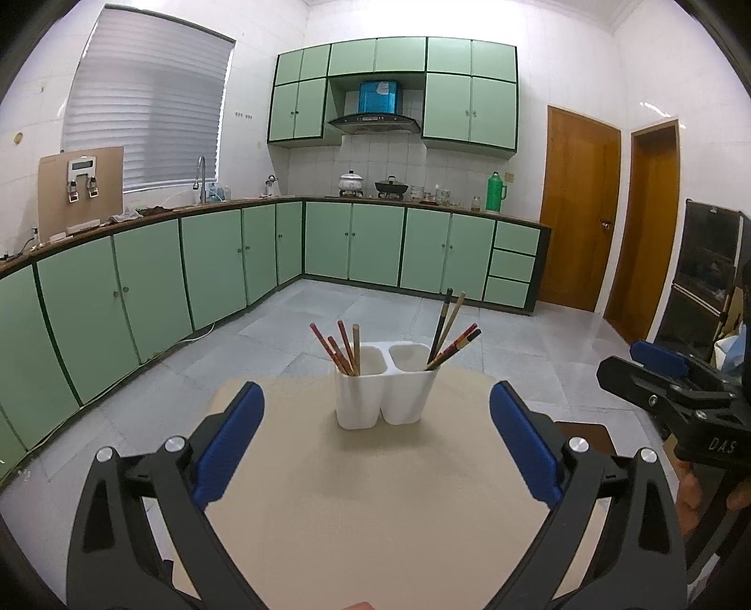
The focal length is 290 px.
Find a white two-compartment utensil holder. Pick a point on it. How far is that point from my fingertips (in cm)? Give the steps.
Where the fingertips would meet: pixel (377, 383), depth ≈ 13.1 cm
White two-compartment utensil holder: pixel (394, 384), depth ≈ 38.8 cm
Forward = object depth - fingertip depth = 38.8 - 13.1 = 25.7 cm
Right of the fingertips ≈ 2.4 cm
Down from the fingertips ≈ 7.1 cm
Total distance = √(forward² + right² + down²) = √(25.7² + 2.4² + 7.1²) = 26.8 cm
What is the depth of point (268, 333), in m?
1.659
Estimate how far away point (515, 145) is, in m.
1.807
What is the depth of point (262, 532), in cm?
23.9
